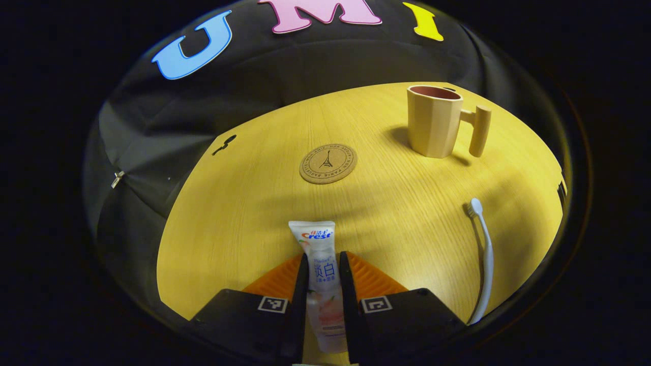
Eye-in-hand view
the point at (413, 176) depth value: 191 millimetres.
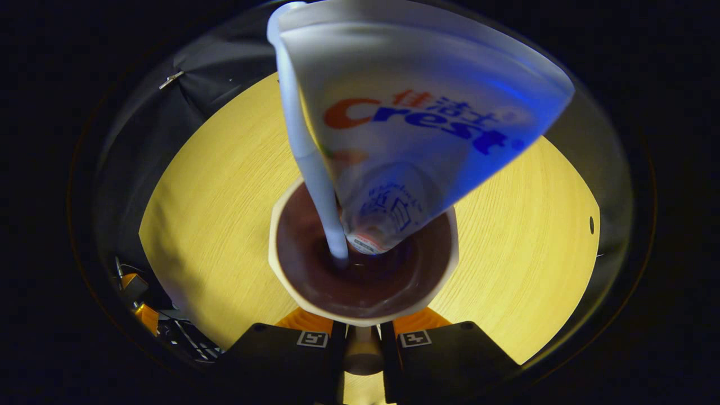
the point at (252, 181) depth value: 213 millimetres.
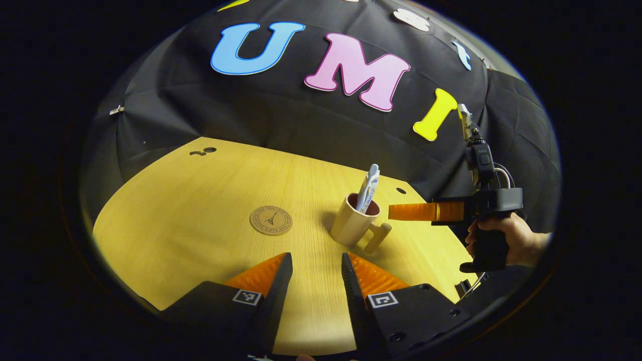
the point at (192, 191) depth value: 305 millimetres.
